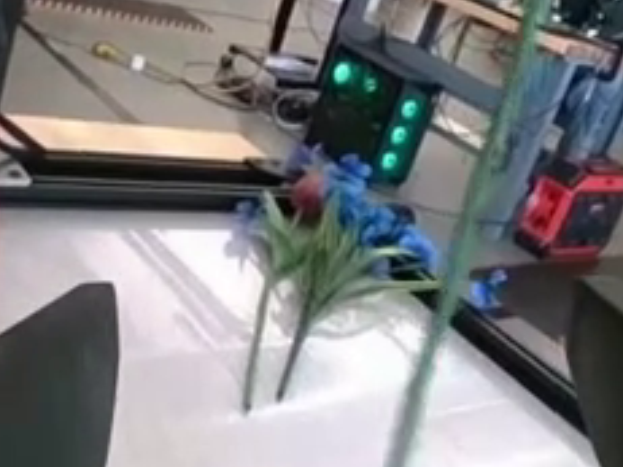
Could you figure out which of the surface at (268,101) and the surface at (300,365) is farther away?
=> the surface at (268,101)
Need depth of the surface at (63,265) from the camera. Report lengths in feet.
=> 1.9 ft
What's the z-distance of the surface at (324,82) from the camera in feet?
=> 13.0 ft
In three-dimensional space, how far apart are the surface at (548,438) and the surface at (268,101) in feet?
=> 12.0 ft
